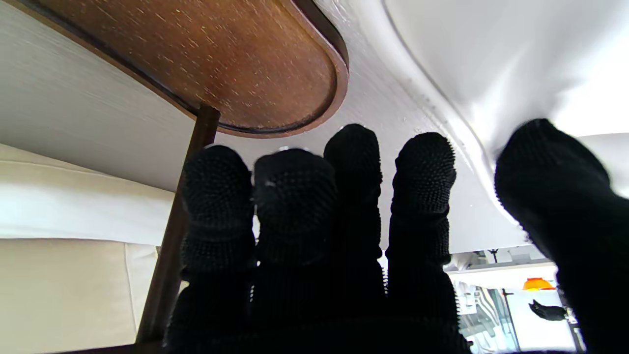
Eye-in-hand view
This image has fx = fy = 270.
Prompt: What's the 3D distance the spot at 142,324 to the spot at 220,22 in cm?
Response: 15.9 centimeters

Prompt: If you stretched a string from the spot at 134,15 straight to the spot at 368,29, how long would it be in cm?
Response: 11.9 centimeters

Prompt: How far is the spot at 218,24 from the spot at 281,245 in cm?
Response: 11.9 centimeters

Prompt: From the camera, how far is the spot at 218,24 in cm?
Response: 13.6 centimeters

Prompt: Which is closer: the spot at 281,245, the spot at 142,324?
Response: The spot at 281,245

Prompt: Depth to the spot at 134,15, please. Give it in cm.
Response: 13.1 centimeters

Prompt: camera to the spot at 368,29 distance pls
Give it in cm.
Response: 14.7 centimeters

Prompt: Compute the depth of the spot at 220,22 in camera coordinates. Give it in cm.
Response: 13.5 centimeters

